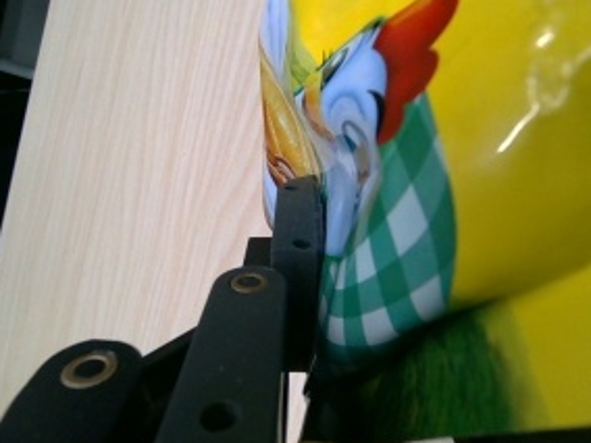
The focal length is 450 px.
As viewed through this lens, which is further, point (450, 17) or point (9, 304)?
point (9, 304)

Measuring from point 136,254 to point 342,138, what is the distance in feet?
0.761

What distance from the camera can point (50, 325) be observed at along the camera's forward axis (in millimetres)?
357

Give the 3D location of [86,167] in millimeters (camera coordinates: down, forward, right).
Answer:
(-41, 345, -157)

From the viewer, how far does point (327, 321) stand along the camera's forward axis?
81mm

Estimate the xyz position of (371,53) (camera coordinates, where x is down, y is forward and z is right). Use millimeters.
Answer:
(-26, 69, 12)

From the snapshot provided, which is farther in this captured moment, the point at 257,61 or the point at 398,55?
the point at 257,61

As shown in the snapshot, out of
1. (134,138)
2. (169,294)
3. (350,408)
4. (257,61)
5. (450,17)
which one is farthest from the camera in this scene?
(134,138)

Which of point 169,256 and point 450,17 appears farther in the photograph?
point 169,256

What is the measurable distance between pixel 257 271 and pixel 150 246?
203mm

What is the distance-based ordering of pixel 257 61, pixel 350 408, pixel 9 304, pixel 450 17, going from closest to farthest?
pixel 450 17 < pixel 350 408 < pixel 257 61 < pixel 9 304

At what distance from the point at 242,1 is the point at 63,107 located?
0.225m

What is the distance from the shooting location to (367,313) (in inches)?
2.76

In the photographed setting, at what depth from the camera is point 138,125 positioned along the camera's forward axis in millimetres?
297

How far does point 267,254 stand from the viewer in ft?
0.342

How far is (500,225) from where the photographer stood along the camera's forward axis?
0.169ft

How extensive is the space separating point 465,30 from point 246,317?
51 mm

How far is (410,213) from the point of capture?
60mm

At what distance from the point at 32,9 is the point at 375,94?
5.377ft

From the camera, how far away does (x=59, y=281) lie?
356mm

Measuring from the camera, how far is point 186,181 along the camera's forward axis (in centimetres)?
25.5

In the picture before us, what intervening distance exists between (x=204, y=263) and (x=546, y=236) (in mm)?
201

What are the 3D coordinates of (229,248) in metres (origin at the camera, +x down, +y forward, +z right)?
(0.013, 0.224, -0.032)
